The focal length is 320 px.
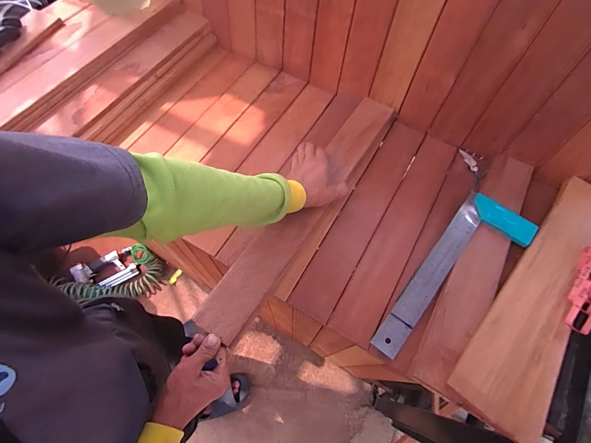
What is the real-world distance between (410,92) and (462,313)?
0.393 m

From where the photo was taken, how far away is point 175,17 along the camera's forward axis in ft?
2.142

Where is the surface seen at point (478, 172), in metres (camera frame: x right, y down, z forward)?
(0.331, -0.088, 0.571)

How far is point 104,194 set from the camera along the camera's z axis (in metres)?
0.239

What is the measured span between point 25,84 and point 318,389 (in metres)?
1.181

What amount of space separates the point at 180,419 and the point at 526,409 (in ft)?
1.377

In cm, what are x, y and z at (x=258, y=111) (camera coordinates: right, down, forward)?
(-7.4, -22.1, 63.5)

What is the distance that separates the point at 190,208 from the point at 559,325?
513mm

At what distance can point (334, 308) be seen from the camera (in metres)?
0.467

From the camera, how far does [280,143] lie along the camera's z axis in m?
0.596

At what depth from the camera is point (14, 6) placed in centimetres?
69.5

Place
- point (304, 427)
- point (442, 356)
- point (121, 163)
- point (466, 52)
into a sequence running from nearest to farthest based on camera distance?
point (121, 163) < point (442, 356) < point (466, 52) < point (304, 427)

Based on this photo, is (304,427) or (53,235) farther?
(304,427)

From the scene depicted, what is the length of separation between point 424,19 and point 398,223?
1.053 feet

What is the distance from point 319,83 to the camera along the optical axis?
2.170 feet

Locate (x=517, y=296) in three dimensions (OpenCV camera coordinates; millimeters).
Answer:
(311, 105, 440)

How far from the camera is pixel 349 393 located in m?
1.146

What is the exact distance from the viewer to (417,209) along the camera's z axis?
544 millimetres

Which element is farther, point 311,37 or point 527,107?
point 311,37

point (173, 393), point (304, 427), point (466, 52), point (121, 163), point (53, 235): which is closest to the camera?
point (53, 235)

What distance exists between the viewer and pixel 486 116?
1.776 ft

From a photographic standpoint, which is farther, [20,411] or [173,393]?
[173,393]

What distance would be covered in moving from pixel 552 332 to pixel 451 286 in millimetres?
140
